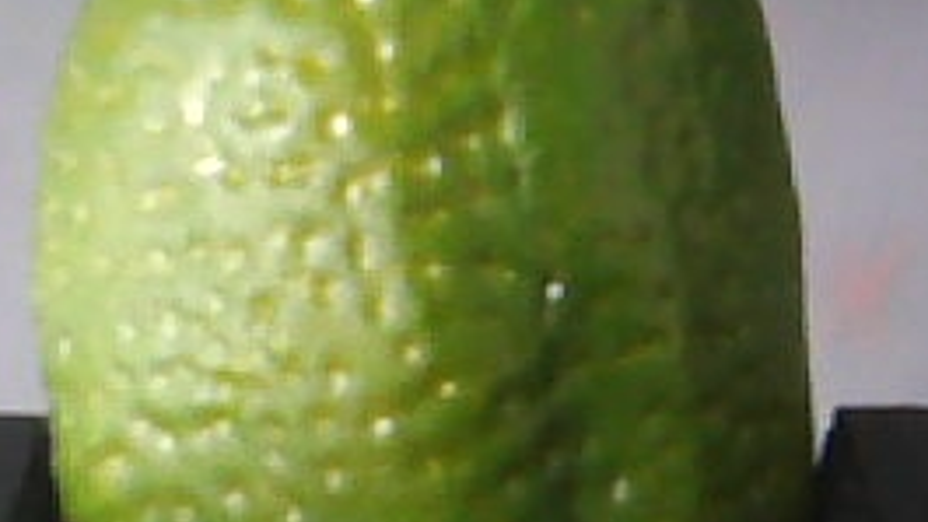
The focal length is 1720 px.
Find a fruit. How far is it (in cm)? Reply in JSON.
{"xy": [421, 320], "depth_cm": 10.0}
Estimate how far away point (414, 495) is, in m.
0.10
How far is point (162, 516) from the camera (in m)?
0.11
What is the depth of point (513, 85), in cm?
10.2
